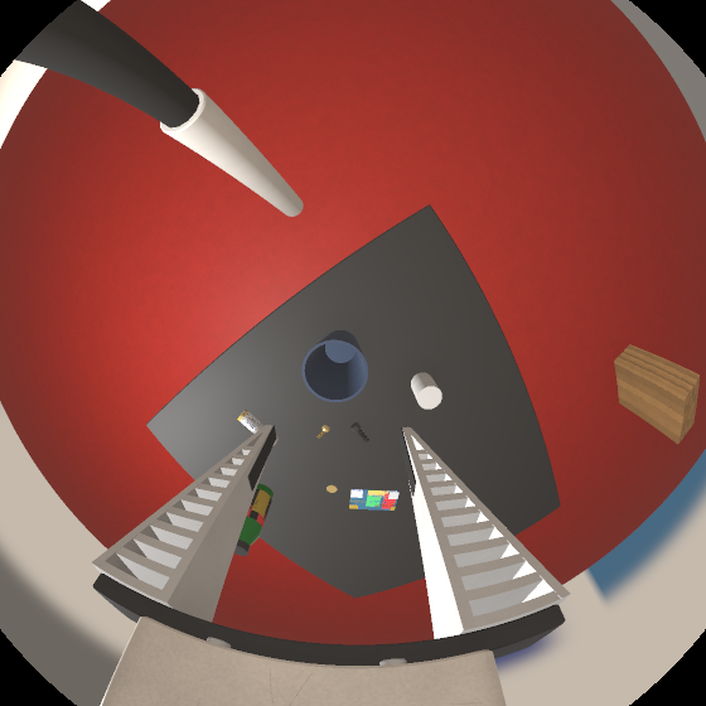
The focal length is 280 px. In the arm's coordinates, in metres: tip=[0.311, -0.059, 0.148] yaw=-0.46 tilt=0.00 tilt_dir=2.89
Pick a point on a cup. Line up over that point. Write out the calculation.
Cup: pixel (335, 367)
Going straight down, the gripper lands at: (349, 343)
Error right in the picture ≈ -0.020 m
Error up in the picture ≈ -0.048 m
Picture right, in the arm's axes = (cos(yaw), sin(yaw)) = (cos(-0.46), sin(-0.46)) = (0.896, -0.444)
Picture up, in the arm's axes = (-sin(yaw), cos(yaw)) = (0.444, 0.896)
Move = error right × picture right + error up × picture up = -0.020 × (0.896, -0.444) + (-0.048) × (0.444, 0.896) = (-0.039, -0.034) m
Target = tip + move = (0.311, -0.059) + (-0.039, -0.034) = (0.272, -0.093) m
Length of the move = √((-0.039)² + (-0.034)²) = 0.052 m
Lined up before moving (within 0.02 m)? 0.052 ≥ 0.02, so no
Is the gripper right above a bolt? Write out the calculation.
Bolt: pixel (359, 431)
Going straight down, the gripper lands at: (349, 343)
Error right in the picture ≈ 0.012 m
Error up in the picture ≈ -0.153 m
Picture right, in the arm's axes = (cos(yaw), sin(yaw)) = (cos(-0.46), sin(-0.46)) = (0.896, -0.444)
Picture up, in the arm's axes = (-sin(yaw), cos(yaw)) = (0.444, 0.896)
Move = error right × picture right + error up × picture up = 0.012 × (0.896, -0.444) + (-0.153) × (0.444, 0.896) = (-0.057, -0.142) m
Target = tip + move = (0.311, -0.059) + (-0.057, -0.142) = (0.254, -0.201) m
Length of the move = √((-0.057)² + (-0.142)²) = 0.153 m
Lined up (within 0.02 m)? 0.153 ≥ 0.02, so no
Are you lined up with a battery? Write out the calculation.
Battery: pixel (251, 422)
Going straight down, the gripper lands at: (349, 343)
Error right in the picture ≈ -0.152 m
Error up in the picture ≈ -0.139 m
Picture right, in the arm's axes = (cos(yaw), sin(yaw)) = (cos(-0.46), sin(-0.46)) = (0.896, -0.444)
Picture up, in the arm's axes = (-sin(yaw), cos(yaw)) = (0.444, 0.896)
Move = error right × picture right + error up × picture up = -0.152 × (0.896, -0.444) + (-0.139) × (0.444, 0.896) = (-0.198, -0.057) m
Target = tip + move = (0.311, -0.059) + (-0.198, -0.057) = (0.113, -0.116) m
Length of the move = √((-0.198)² + (-0.057)²) = 0.206 m
Lined up (within 0.02 m)? 0.206 ≥ 0.02, so no
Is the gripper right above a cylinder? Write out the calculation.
Cylinder: pixel (426, 391)
Going straight down, the gripper lands at: (349, 343)
Error right in the picture ≈ 0.096 m
Error up in the picture ≈ -0.070 m
Picture right, in the arm's axes = (cos(yaw), sin(yaw)) = (cos(-0.46), sin(-0.46)) = (0.896, -0.444)
Picture up, in the arm's axes = (-sin(yaw), cos(yaw)) = (0.444, 0.896)
Move = error right × picture right + error up × picture up = 0.096 × (0.896, -0.444) + (-0.070) × (0.444, 0.896) = (0.055, -0.105) m
Target = tip + move = (0.311, -0.059) + (0.055, -0.105) = (0.366, -0.164) m
Length of the move = √(0.055² + (-0.105)²) = 0.119 m
Lined up (within 0.02 m)? 0.119 ≥ 0.02, so no
